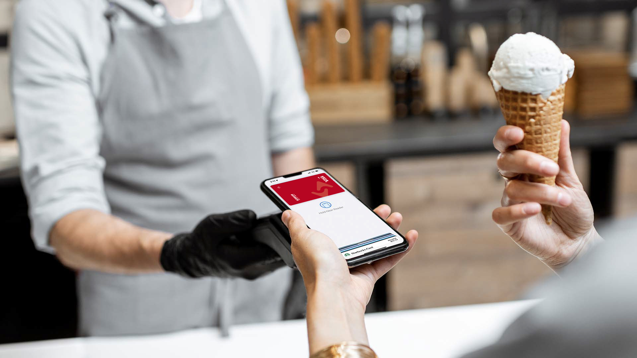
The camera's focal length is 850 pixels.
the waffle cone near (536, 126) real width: 1.9 in.
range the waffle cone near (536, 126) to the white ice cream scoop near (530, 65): 2.3 in.
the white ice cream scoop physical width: 2.8 in.
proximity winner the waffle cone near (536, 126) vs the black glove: The waffle cone.
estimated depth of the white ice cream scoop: 28.5 in.
